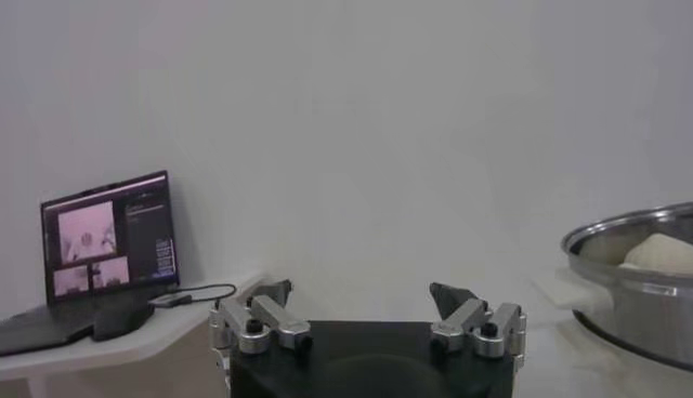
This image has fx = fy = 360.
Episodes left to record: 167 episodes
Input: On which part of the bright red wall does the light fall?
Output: The wall is pale grey, not red.
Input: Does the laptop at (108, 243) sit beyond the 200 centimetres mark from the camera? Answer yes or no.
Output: No
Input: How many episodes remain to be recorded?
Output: There are 167 episodes left to record.
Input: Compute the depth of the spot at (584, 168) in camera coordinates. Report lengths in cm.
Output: Around 62.5 centimetres
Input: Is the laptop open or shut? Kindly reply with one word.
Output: Open
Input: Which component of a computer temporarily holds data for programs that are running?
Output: Random-access memory (RAM)
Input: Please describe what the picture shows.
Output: A two-jawed gripper faces a pale wall, with a laptop on a white surface to the left and a metal pan holding a pale item to the right.
